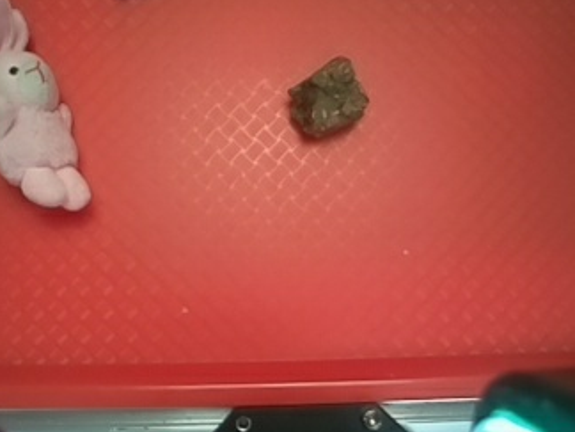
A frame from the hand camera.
<question>Distance from the point at 467,56 to the point at 448,356, in metres?</question>
<answer>0.152</answer>
<question>From this vantage point, how far off is the bunny, in metres?</question>
<answer>0.263</answer>
<question>Tell me how far into the scene the tray at 258,319 sits, measured from the camera. I need it in metres.</question>
<answer>0.283</answer>
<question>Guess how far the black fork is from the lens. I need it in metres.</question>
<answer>no black fork visible</answer>
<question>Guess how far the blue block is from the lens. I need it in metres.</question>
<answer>not in view</answer>
<question>what is distance of the point at 348,171 to the camera
I need it in metres.</question>
<answer>0.294</answer>
